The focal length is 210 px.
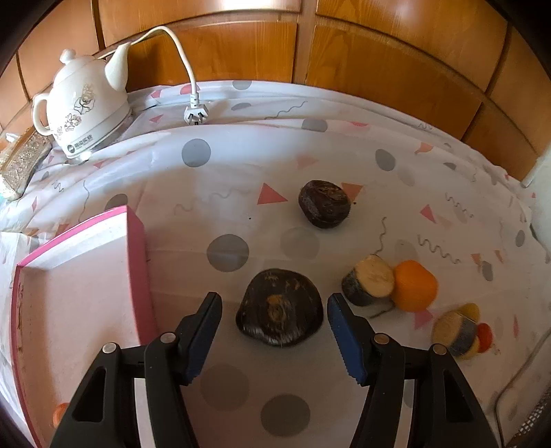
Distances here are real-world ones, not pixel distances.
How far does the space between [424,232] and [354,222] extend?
0.287ft

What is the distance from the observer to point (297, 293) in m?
0.112

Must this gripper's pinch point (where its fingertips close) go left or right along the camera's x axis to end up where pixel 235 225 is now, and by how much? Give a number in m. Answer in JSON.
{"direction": "left", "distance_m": 0.029}

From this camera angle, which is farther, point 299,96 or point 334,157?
point 299,96

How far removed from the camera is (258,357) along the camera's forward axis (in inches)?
4.57

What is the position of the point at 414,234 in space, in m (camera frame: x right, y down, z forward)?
(0.141, -0.006, 0.179)

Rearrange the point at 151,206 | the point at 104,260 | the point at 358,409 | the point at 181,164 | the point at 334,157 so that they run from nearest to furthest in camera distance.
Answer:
1. the point at 358,409
2. the point at 104,260
3. the point at 151,206
4. the point at 181,164
5. the point at 334,157

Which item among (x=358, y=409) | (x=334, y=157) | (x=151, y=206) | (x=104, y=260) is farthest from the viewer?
(x=334, y=157)

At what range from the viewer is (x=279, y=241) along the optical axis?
6.29 inches

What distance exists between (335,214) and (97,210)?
234mm

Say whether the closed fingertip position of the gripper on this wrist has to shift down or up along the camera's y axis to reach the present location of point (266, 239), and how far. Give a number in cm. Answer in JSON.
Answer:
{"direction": "up", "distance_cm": 3.5}

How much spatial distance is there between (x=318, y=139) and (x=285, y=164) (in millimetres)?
52

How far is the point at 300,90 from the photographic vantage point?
0.271 meters

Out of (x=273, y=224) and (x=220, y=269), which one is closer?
(x=220, y=269)

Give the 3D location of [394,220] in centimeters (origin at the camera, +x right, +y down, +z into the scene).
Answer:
(11.9, -2.0, 18.5)

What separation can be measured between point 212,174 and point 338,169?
12.9 centimetres

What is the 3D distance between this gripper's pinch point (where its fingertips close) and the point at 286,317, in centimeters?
2.4

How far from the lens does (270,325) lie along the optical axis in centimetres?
10.8

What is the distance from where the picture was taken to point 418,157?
22.5 cm

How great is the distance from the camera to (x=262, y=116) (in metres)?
0.252

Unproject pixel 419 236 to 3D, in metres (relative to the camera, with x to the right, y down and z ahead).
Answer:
(0.148, -0.004, 0.179)

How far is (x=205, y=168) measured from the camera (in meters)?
0.192

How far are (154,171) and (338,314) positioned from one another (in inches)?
8.26

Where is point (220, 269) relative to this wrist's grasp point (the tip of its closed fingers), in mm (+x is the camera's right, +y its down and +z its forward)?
(-37, -14, 13)

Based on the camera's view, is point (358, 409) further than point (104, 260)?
No

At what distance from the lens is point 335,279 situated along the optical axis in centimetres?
14.8

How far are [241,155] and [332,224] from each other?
0.113 meters
